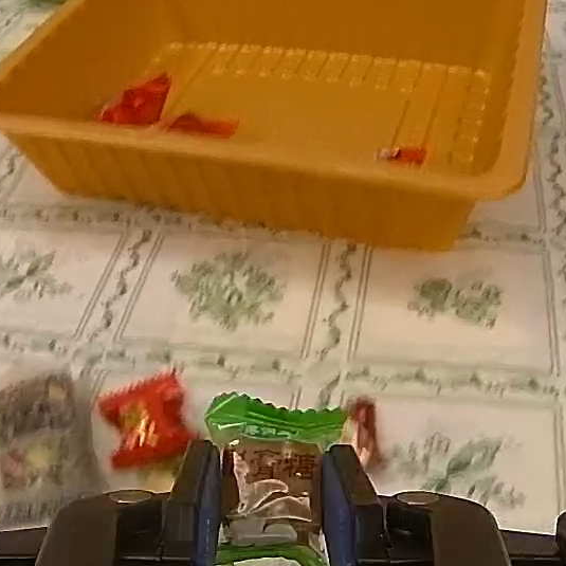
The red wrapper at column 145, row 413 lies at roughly 28 cm from the camera.
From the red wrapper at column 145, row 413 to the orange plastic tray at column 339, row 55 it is 28 cm.
